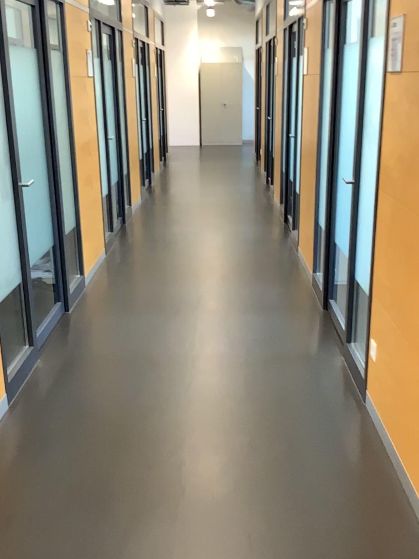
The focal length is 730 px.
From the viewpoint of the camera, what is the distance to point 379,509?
2.70 metres

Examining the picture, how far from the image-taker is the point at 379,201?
10.9 ft

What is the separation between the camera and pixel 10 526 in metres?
2.64

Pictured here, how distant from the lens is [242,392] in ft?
12.3

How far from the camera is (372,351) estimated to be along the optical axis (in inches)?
132

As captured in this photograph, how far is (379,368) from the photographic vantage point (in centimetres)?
328

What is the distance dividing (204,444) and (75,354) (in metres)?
1.36

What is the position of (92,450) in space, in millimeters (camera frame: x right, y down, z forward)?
(-515, 754, 3176)

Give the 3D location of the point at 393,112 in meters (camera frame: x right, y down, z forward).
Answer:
(0.78, -0.71, 3.10)

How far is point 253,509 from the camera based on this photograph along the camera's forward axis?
2.73m

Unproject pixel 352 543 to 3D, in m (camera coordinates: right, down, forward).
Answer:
(0.50, 0.92, 2.51)

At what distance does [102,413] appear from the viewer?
3541mm

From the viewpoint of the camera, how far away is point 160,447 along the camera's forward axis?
10.5ft
